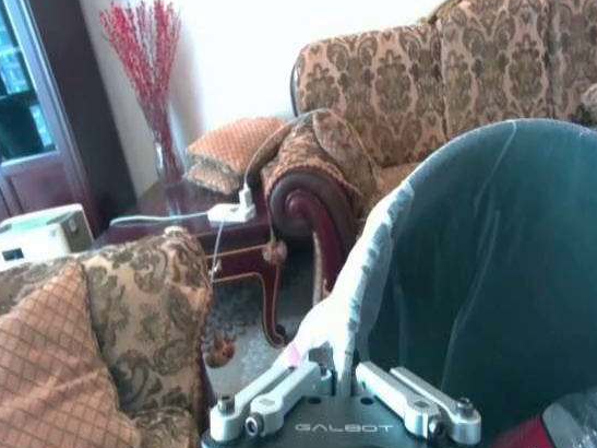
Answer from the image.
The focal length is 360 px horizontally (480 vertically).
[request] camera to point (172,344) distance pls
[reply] In camera coordinates, point (172,344) has a depth of 84.7 cm.
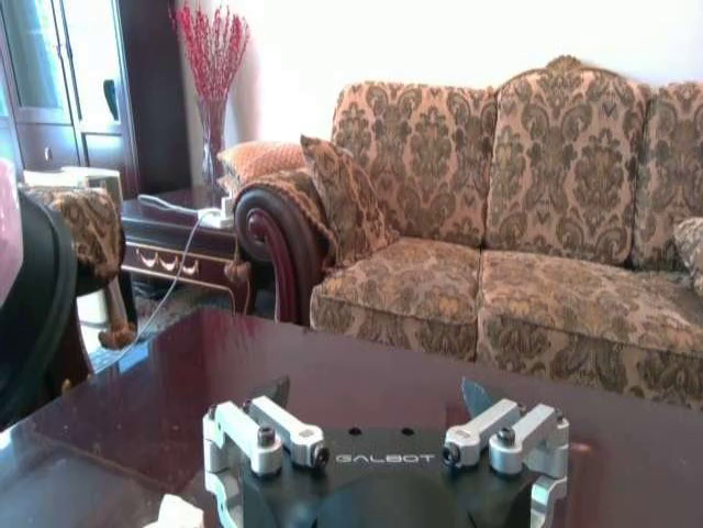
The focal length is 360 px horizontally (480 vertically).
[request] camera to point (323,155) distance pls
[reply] In camera coordinates, point (323,155) has a depth of 119.9 cm.
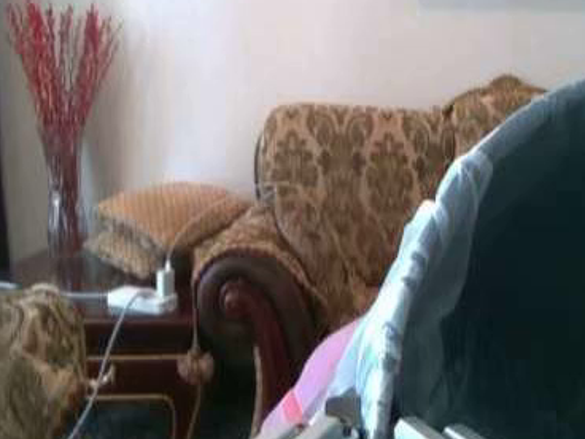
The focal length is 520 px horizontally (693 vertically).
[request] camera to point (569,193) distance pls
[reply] In camera coordinates, point (569,193) has a depth of 22.7 cm.
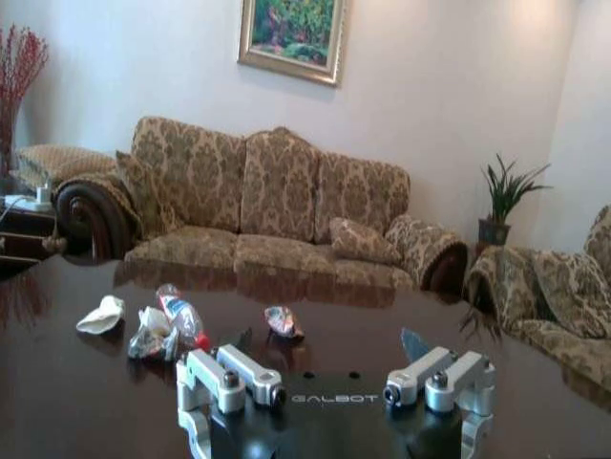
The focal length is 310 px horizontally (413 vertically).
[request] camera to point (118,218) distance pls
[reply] In camera coordinates, point (118,218) has a depth of 142.6 cm.
